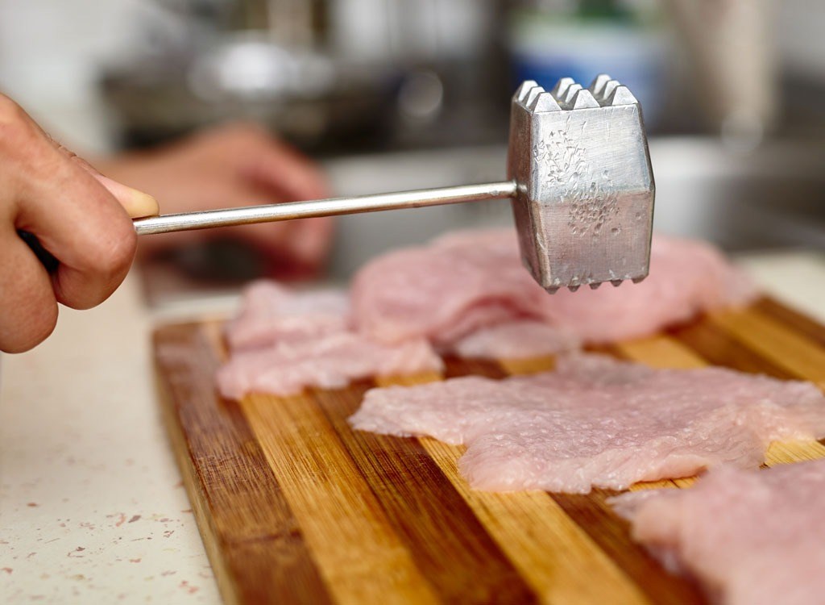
The overall length of the raw chicken cutlet near x=510, y=293 works out to 15.8 cm.
Between the raw chicken cutlet near x=510, y=293 and the metal mallet handle, the object deeper in the scene is the raw chicken cutlet.
